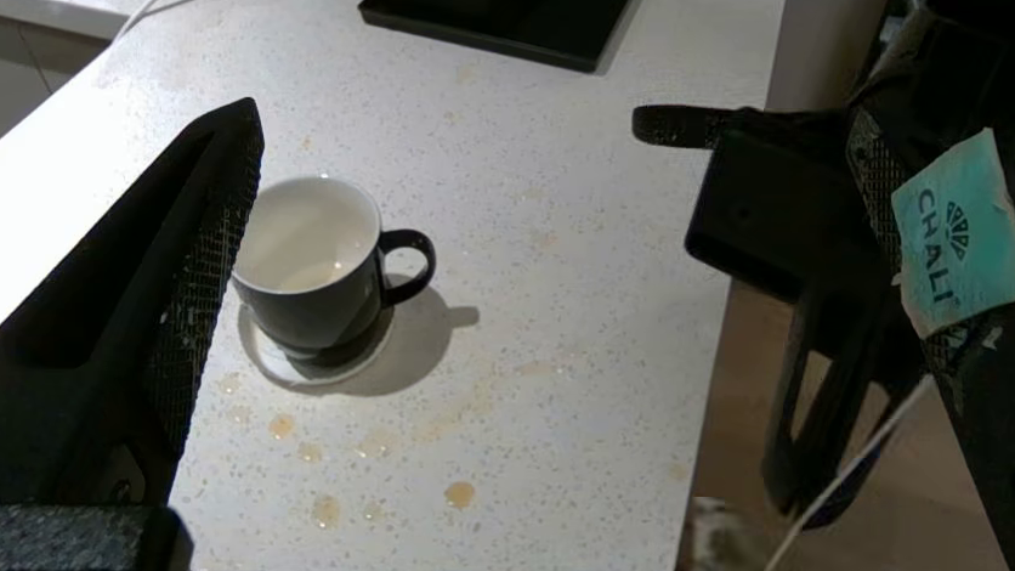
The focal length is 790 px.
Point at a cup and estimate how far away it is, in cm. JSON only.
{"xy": [316, 294], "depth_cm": 43.5}
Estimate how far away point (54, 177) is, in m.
0.624
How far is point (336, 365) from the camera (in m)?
0.497
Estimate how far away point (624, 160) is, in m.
0.629
